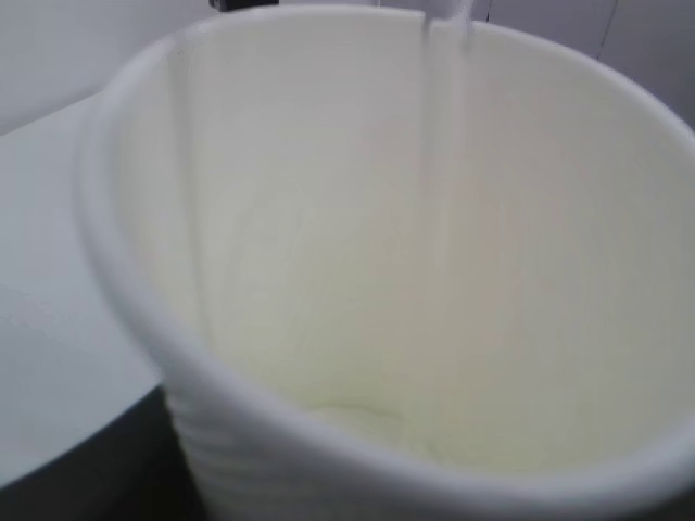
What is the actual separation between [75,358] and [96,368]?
0.014m

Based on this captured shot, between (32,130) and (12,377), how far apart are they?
12.01 inches

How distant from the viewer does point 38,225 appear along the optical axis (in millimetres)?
367

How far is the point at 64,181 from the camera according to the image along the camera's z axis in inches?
16.45

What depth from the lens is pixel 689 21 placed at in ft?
3.782

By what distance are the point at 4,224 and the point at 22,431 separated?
0.592 ft

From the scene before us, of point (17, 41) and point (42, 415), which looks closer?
point (42, 415)

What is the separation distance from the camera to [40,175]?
423 millimetres

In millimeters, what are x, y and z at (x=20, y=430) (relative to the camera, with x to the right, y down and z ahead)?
(-147, 84, 241)

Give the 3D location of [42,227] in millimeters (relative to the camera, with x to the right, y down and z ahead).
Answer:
(-207, -11, 365)

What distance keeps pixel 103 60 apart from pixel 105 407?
0.437 m

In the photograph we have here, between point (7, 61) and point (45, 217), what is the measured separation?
0.193 meters

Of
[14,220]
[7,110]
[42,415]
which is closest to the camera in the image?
[42,415]

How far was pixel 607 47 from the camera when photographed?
120.5 centimetres

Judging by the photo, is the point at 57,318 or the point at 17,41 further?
the point at 17,41

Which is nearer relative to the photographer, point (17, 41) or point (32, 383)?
point (32, 383)

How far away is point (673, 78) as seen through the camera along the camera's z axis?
1.147m

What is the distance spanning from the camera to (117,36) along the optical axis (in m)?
0.568

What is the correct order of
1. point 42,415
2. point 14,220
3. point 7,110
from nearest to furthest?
point 42,415 → point 14,220 → point 7,110

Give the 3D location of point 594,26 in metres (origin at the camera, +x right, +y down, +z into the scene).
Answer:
(0.563, -0.493, 1.229)

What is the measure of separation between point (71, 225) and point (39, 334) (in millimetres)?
108

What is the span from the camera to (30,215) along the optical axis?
1.236 feet

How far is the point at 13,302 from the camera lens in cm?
30.4
